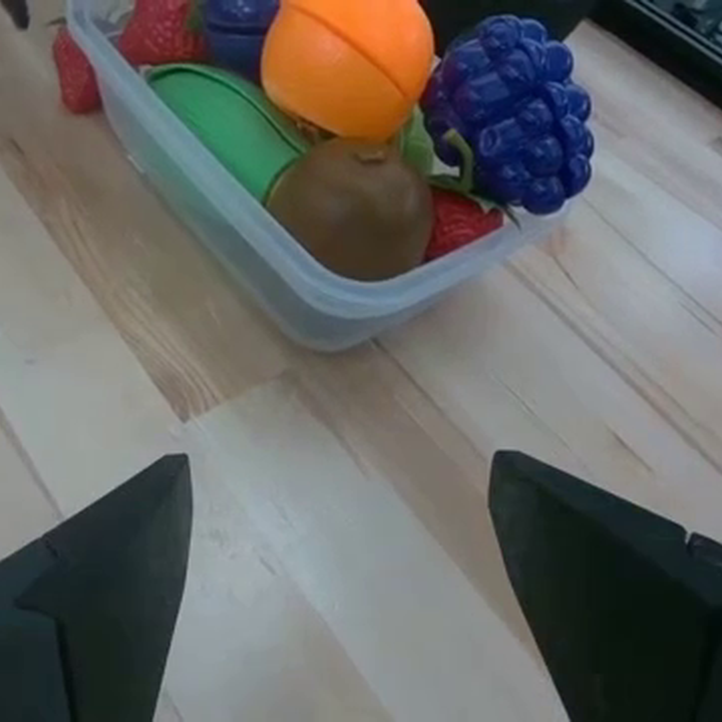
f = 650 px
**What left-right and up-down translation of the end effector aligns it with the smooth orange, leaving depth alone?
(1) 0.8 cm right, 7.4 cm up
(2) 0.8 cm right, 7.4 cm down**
(1)

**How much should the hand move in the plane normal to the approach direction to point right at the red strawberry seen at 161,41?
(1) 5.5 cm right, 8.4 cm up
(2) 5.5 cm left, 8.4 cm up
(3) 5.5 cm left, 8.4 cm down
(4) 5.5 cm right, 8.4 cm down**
(2)

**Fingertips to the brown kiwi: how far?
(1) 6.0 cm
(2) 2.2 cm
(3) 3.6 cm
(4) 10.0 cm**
(4)

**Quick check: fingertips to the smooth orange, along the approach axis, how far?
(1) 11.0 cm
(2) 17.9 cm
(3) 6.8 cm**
(1)

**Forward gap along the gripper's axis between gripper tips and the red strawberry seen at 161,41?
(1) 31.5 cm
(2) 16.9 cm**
(2)

